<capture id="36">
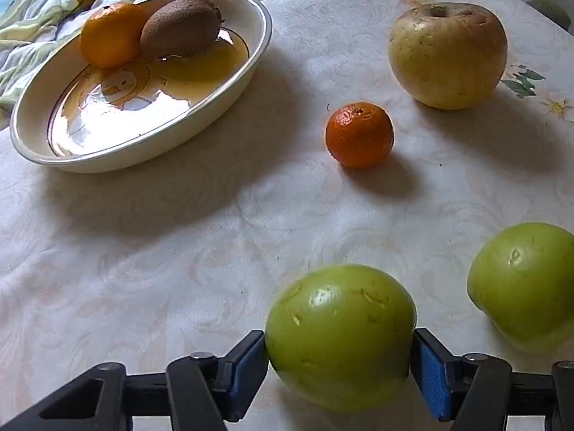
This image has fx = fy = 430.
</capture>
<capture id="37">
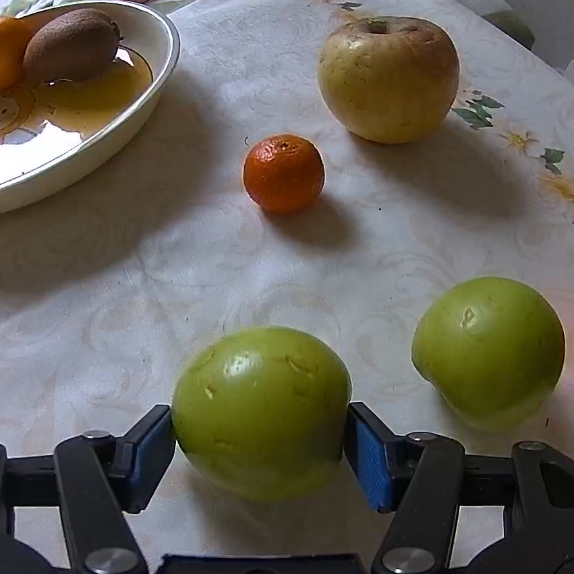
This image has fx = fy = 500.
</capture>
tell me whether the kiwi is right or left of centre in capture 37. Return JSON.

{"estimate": "left"}

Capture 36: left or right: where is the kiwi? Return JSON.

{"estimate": "left"}

